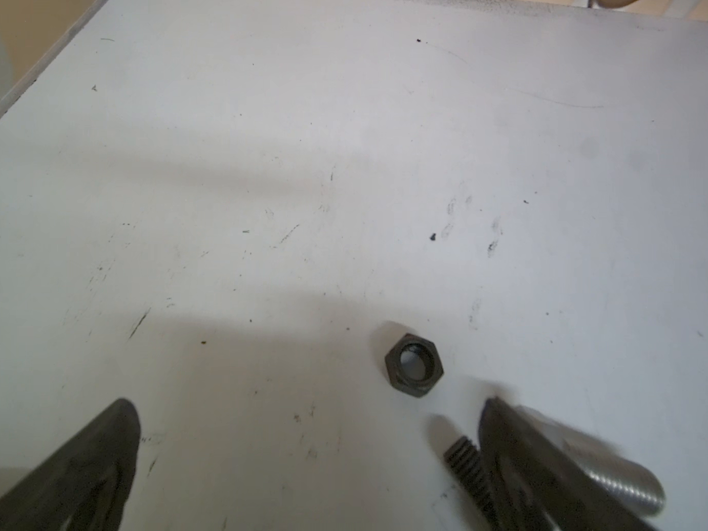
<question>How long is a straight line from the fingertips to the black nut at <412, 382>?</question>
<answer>6.2 cm</answer>
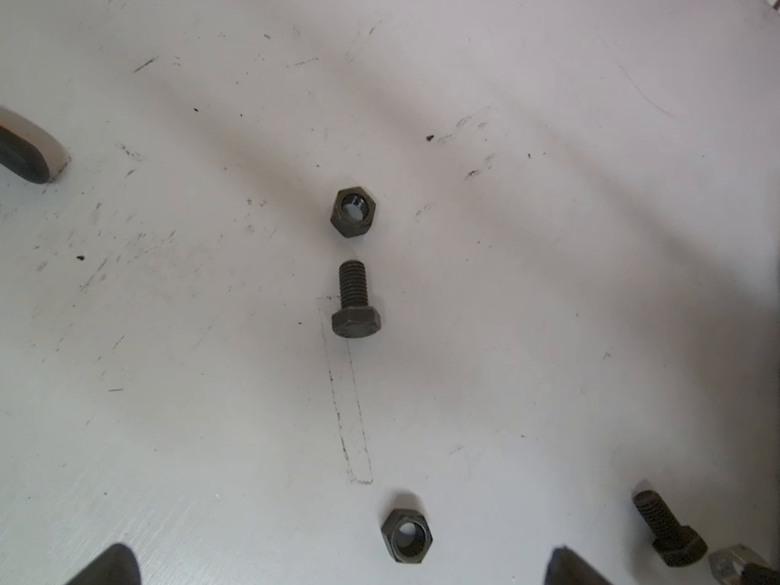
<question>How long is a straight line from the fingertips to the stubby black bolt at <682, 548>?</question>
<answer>22.4 cm</answer>
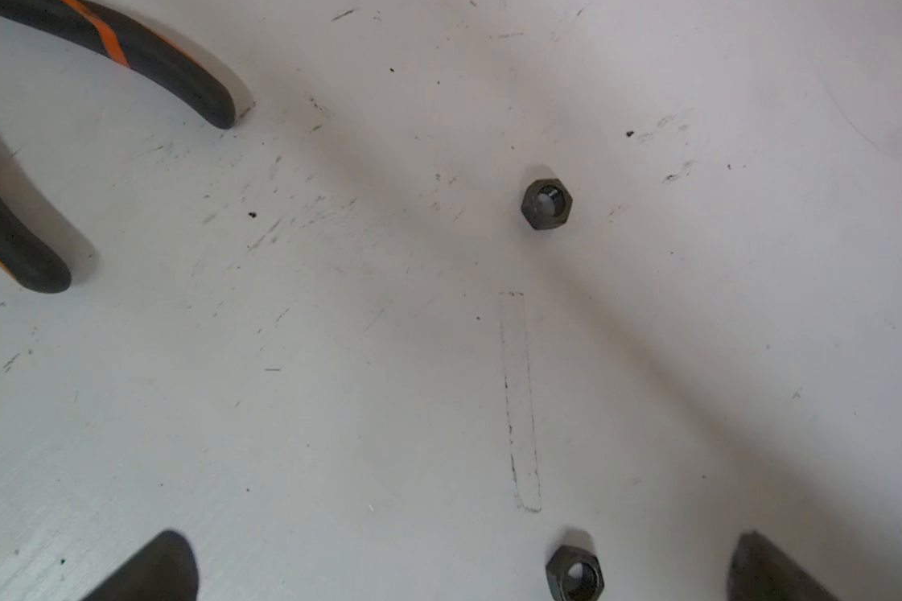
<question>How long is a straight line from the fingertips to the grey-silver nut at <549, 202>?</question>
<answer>18.3 cm</answer>
